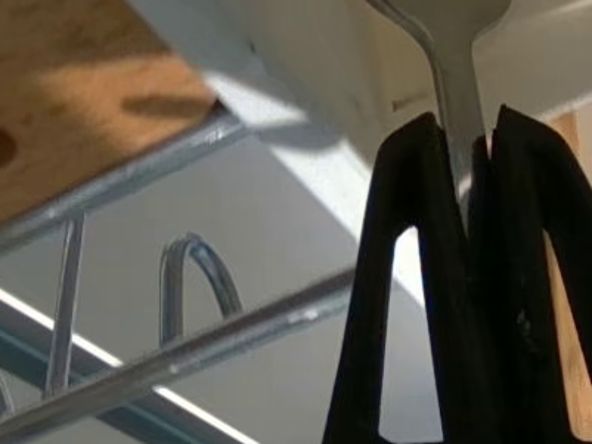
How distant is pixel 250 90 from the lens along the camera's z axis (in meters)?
0.121

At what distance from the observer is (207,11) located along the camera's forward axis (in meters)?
0.110

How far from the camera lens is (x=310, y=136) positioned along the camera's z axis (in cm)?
12.6

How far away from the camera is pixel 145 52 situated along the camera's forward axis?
0.122 meters
